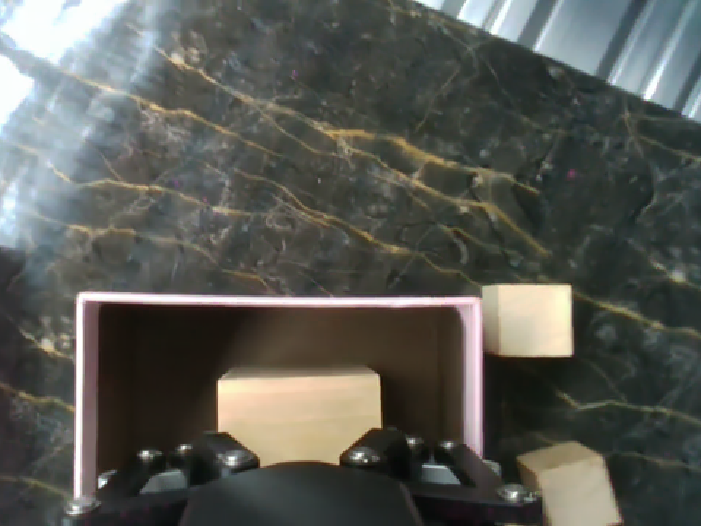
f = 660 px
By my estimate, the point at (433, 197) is 31.4 centimeters from the camera.
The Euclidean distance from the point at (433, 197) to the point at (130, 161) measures 14.4 centimeters.
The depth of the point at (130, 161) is 30.6 centimeters.
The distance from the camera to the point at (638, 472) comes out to 31.5 centimeters.
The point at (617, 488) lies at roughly 31.4 centimeters from the camera.
